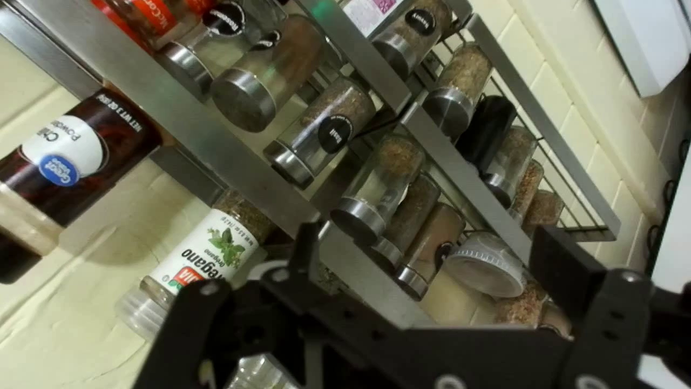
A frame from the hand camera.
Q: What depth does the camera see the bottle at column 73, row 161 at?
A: It's about 19.7 cm away.
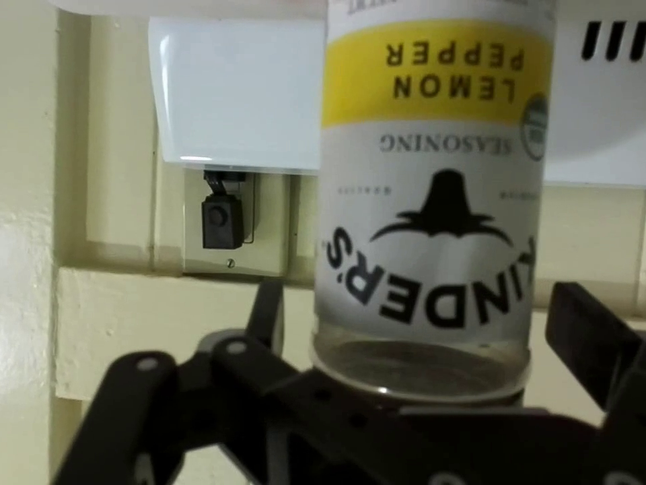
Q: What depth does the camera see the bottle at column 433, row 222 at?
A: It's about 12.2 cm away.
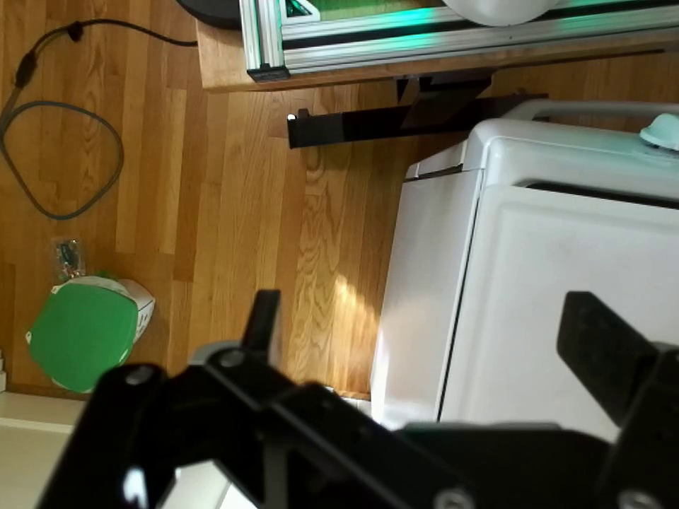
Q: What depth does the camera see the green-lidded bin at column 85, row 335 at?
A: It's about 117.1 cm away.
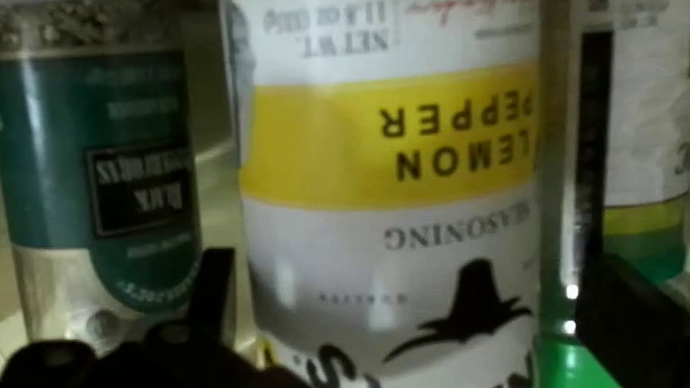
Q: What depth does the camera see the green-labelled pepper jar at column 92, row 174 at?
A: It's about 12.6 cm away.
